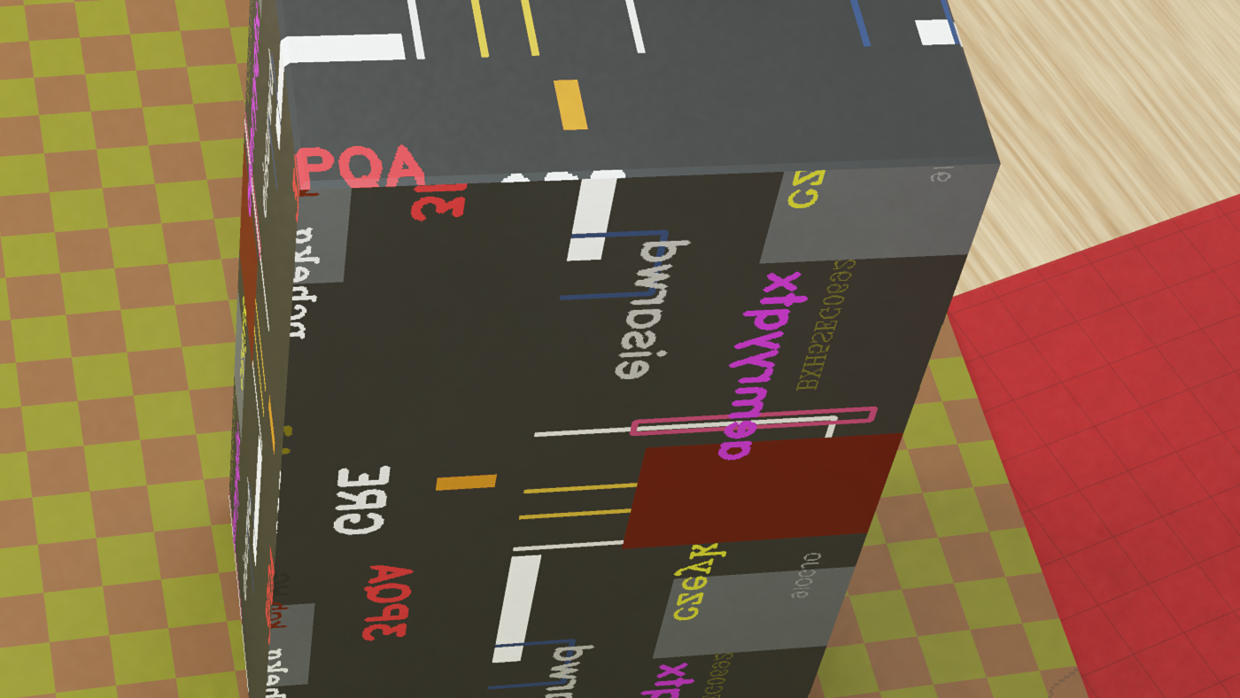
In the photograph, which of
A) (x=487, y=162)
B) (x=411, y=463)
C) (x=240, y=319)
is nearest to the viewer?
(x=487, y=162)

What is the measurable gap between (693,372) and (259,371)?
0.248 feet

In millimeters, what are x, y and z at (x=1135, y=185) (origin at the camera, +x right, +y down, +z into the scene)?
(294, -93, 1588)

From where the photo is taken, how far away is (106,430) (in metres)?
0.542

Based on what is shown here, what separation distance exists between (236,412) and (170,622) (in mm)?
44

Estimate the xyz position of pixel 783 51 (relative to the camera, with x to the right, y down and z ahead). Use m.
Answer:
(0.023, -0.042, 0.394)

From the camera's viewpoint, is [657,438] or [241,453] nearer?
[657,438]

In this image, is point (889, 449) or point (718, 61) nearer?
point (718, 61)

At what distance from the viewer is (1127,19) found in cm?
167.2

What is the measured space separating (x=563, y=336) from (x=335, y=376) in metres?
0.033

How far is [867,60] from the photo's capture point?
395 millimetres

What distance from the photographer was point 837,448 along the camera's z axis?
43.7cm

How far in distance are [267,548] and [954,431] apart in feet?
0.573

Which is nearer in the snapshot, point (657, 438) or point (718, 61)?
point (718, 61)

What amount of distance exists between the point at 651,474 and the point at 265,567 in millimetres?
68

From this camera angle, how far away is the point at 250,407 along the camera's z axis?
47.1 cm

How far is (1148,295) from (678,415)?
20.8cm

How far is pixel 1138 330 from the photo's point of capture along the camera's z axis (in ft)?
1.951

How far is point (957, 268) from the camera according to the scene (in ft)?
1.329

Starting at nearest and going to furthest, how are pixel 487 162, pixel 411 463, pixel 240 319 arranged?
pixel 487 162 < pixel 411 463 < pixel 240 319

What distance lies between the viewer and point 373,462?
16.52 inches

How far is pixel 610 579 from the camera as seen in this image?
1.499 ft

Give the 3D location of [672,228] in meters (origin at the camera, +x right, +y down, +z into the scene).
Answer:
(0.007, -0.017, 0.387)
